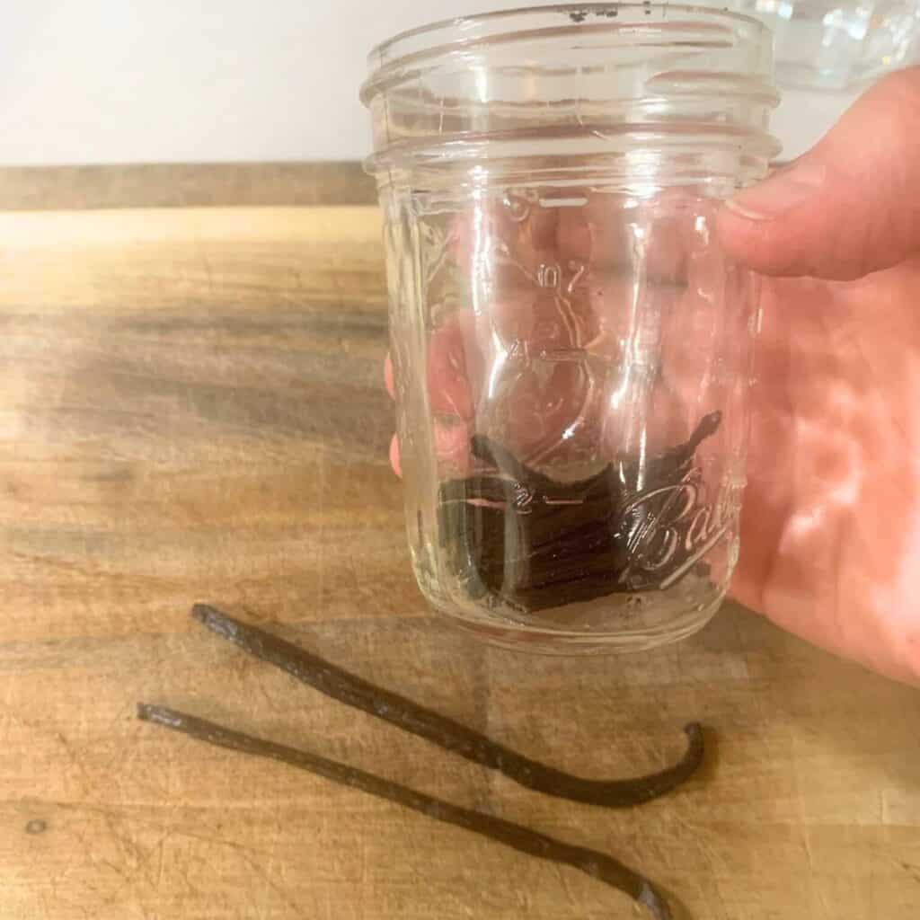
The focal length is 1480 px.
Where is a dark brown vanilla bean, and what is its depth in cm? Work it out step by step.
Location: (446, 725)
Endpoints: (192, 614), (659, 795)
Apparent size = sqrt((659 - 192)**2 + (795 - 614)**2) = 501 px
Actual size ~ 12.5 cm
Distance from the camera = focal length * actual size / apparent size = 1480 * 12.5 / 501 = 36.9 cm
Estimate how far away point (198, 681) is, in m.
0.38
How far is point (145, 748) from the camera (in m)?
0.37
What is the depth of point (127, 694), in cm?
37.4
